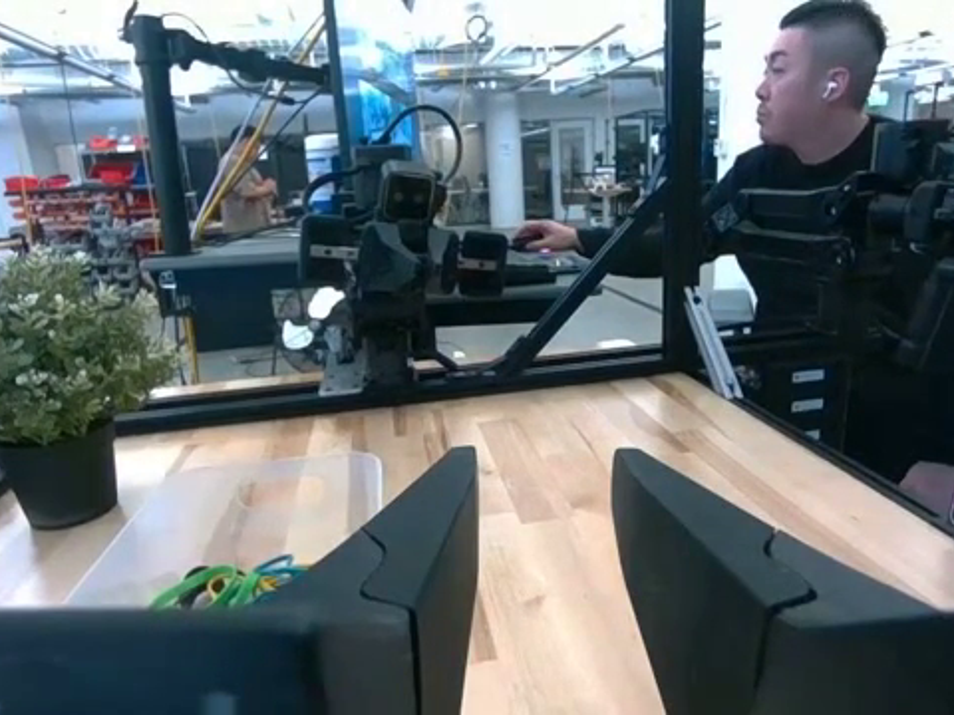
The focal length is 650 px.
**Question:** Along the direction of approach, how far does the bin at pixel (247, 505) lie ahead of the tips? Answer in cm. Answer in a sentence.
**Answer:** In the pointing direction, the distance still to close between the jaws and the bin at pixel (247, 505) is 25.8 centimetres.

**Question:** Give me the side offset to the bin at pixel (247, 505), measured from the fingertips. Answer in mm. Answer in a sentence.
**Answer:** The sideways correction needed to align the end effector with the bin at pixel (247, 505) is 165 millimetres to the left.

